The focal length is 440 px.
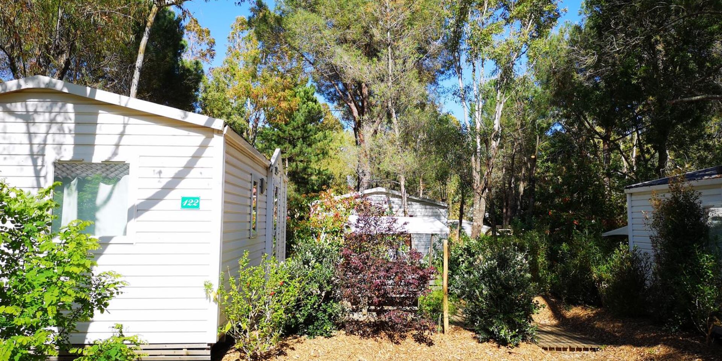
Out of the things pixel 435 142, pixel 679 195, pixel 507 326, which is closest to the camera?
pixel 507 326

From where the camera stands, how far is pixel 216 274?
542cm

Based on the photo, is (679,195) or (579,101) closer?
(679,195)

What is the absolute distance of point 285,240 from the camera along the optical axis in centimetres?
1193

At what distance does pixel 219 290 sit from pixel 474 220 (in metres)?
13.0

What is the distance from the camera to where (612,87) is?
556 inches

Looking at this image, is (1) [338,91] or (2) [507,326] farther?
(1) [338,91]

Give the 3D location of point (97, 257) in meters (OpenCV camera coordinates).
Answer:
(-3.23, 0.95, 5.38)

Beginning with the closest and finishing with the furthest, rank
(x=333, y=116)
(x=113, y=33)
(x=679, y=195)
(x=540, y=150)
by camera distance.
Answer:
(x=679, y=195), (x=113, y=33), (x=540, y=150), (x=333, y=116)

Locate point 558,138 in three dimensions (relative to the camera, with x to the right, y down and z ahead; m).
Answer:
(7.83, -1.66, 17.31)

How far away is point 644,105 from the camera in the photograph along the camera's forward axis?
14383mm

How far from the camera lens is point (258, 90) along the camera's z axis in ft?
69.5

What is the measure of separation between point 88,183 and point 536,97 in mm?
16752

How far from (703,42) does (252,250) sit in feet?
43.0

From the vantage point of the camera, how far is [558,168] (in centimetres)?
1705

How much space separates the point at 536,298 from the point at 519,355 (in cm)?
573

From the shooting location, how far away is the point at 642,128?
612 inches

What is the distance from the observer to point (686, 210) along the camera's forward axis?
7.61 meters

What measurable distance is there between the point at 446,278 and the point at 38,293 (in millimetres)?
5318

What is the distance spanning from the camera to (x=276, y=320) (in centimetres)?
570

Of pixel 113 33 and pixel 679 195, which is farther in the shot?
pixel 113 33

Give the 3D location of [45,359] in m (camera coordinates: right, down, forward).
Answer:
(-3.14, 1.78, 4.35)

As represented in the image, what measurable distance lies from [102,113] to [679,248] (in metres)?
9.26
